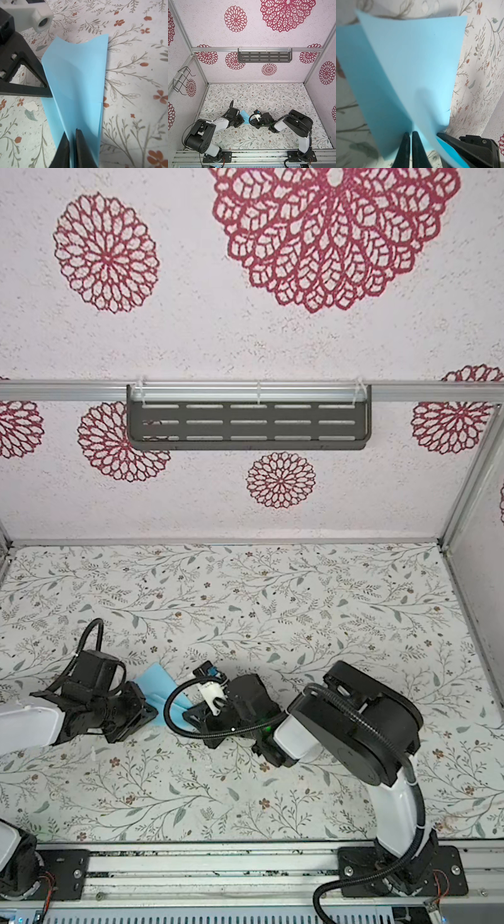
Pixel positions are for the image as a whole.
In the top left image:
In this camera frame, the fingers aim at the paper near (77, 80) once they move up.
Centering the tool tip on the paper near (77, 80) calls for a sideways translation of 0.8cm right.
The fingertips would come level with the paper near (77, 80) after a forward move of 5.6cm.
